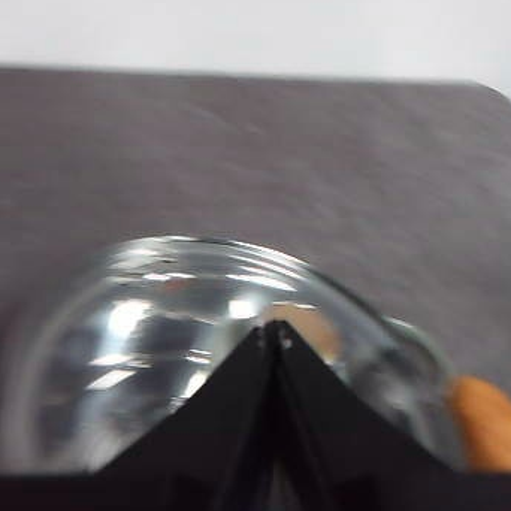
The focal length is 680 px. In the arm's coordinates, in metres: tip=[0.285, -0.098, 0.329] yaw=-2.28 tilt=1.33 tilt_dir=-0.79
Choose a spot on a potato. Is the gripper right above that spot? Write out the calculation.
Potato: at (492, 426)
Spot straight below the gripper: below the picture
Gap right in the picture ≈ 0.246 m
Gap up in the picture ≈ 0.216 m
Picture right, in the arm's axes = (cos(yaw), sin(yaw)) = (cos(-2.28), sin(-2.28)) = (-0.651, -0.759)
Picture up, in the arm's axes = (-sin(yaw), cos(yaw)) = (0.759, -0.651)
Move = gap right × picture right + gap up × picture up = 0.246 × (-0.651, -0.759) + 0.216 × (0.759, -0.651) = (0.004, -0.327) m
Goal = tip + move = (0.285, -0.098) + (0.004, -0.327) = (0.289, -0.425) m
Distance to move = √(0.004² + (-0.327)²) = 0.327 m
Lined up (within 0.02 m)? 0.327 ≥ 0.02, so no
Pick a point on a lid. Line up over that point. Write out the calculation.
Lid: at (163, 347)
Spot straight below the gripper: below the picture
Gap right in the picture ≈ 0.001 m
Gap up in the picture ≈ 0.186 m
Picture right, in the arm's axes = (cos(yaw), sin(yaw)) = (cos(-2.28), sin(-2.28)) = (-0.651, -0.759)
Picture up, in the arm's axes = (-sin(yaw), cos(yaw)) = (0.759, -0.651)
Move = gap right × picture right + gap up × picture up = 0.001 × (-0.651, -0.759) + 0.186 × (0.759, -0.651) = (0.141, -0.122) m
Goal = tip + move = (0.285, -0.098) + (0.141, -0.122) = (0.426, -0.220) m
Distance to move = √(0.141² + (-0.122)²) = 0.186 m
Lined up already (within 0.02 m)? 0.186 ≥ 0.02, so no
